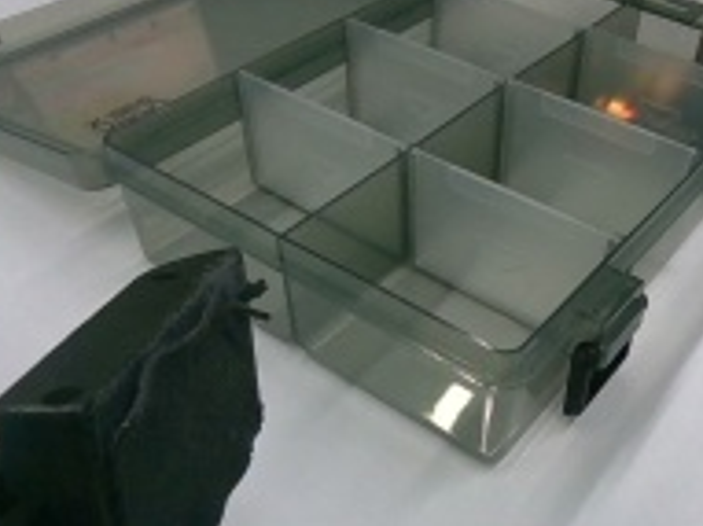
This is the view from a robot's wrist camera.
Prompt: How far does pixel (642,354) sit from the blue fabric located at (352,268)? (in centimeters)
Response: can't see any blue fabric

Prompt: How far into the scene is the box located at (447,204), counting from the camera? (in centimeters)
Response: 21.8 cm

